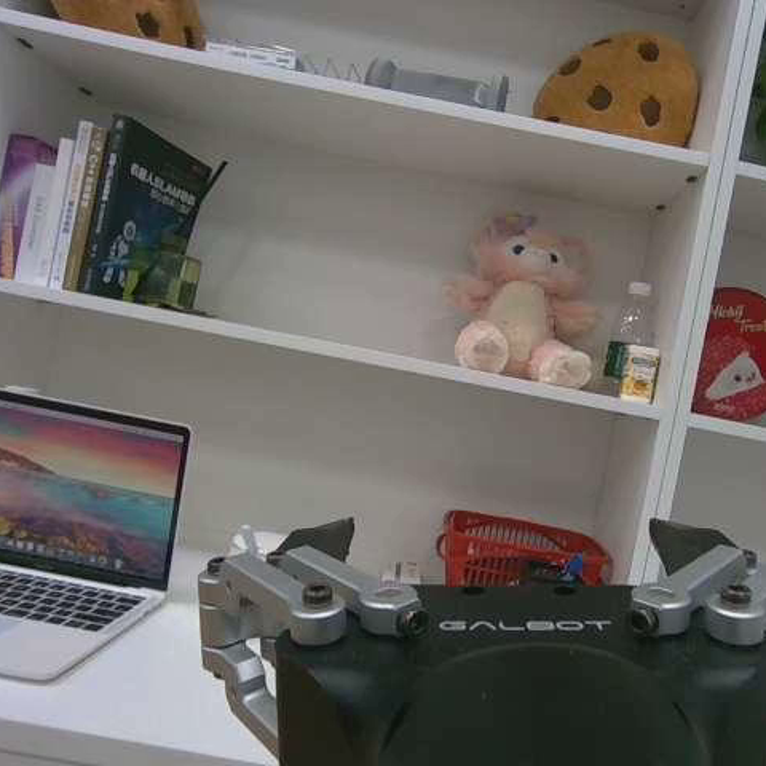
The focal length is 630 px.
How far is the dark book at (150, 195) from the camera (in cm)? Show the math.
Real span ≈ 22.3 cm
Edge pixels: (133, 285), (162, 140)
Apparent span = √((162 − 133)² + (285 − 140)²) = 148 px
Depth = focal length × real span ÷ apparent span = 630 × 22.3 ÷ 148 = 94.9 cm
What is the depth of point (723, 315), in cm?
100.2
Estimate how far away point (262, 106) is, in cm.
90.7
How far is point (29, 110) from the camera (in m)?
0.89
